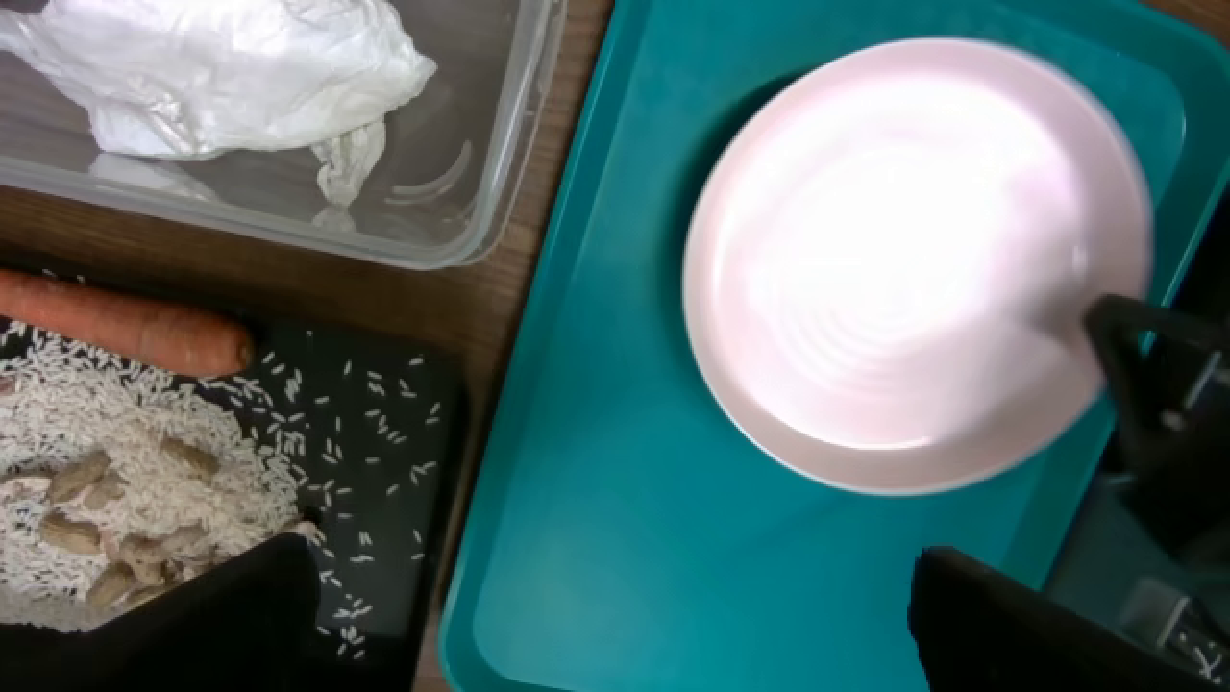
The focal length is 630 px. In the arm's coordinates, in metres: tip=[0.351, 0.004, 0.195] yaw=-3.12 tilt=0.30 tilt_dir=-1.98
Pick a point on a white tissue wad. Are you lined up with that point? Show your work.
White tissue wad: at (198, 77)
Where the gripper would land: (559, 343)
Offset right in the picture: about -0.128 m
Offset up in the picture: about 0.104 m
Picture right, in the arm's axes = (cos(yaw), sin(yaw)) = (cos(-3.12), sin(-3.12)) = (-1.000, -0.022)
Picture up, in the arm's axes = (-sin(yaw), cos(yaw)) = (0.022, -1.000)
Move = offset right * picture right + offset up * picture up = -0.128 * (-1.000, -0.022) + 0.104 * (0.022, -1.000) = (0.130, -0.101) m
New position = tip + move = (0.351, 0.004) + (0.130, -0.101) = (0.481, -0.097) m
Length of the move = sqrt(0.130^2 + (-0.101)^2) = 0.165 m
Lined up (within 0.02 m)? 0.165 >= 0.02, so no
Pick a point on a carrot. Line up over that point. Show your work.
Carrot: at (177, 337)
Where the gripper would land: (559, 343)
Offset right in the picture: about -0.152 m
Offset up in the picture: about 0.009 m
Picture right, in the arm's axes = (cos(yaw), sin(yaw)) = (cos(-3.12), sin(-3.12)) = (-1.000, -0.022)
Picture up, in the arm's axes = (-sin(yaw), cos(yaw)) = (0.022, -1.000)
Move = offset right * picture right + offset up * picture up = -0.152 * (-1.000, -0.022) + 0.009 * (0.022, -1.000) = (0.152, -0.006) m
New position = tip + move = (0.351, 0.004) + (0.152, -0.006) = (0.503, -0.002) m
Length of the move = sqrt(0.152^2 + (-0.006)^2) = 0.152 m
Lined up before moving (within 0.02 m)? 0.152 >= 0.02, so no
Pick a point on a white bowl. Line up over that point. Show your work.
White bowl: at (919, 222)
Where the gripper would land: (559, 343)
Offset right in the picture: about 0.170 m
Offset up in the picture: about 0.056 m
Picture right, in the arm's axes = (cos(yaw), sin(yaw)) = (cos(-3.12), sin(-3.12)) = (-1.000, -0.022)
Picture up, in the arm's axes = (-sin(yaw), cos(yaw)) = (0.022, -1.000)
Move = offset right * picture right + offset up * picture up = 0.170 * (-1.000, -0.022) + 0.056 * (0.022, -1.000) = (-0.169, -0.060) m
New position = tip + move = (0.351, 0.004) + (-0.169, -0.060) = (0.182, -0.056) m
Length of the move = sqrt((-0.169)^2 + (-0.060)^2) = 0.179 m
Lined up before moving (within 0.02 m)? 0.179 >= 0.02, so no
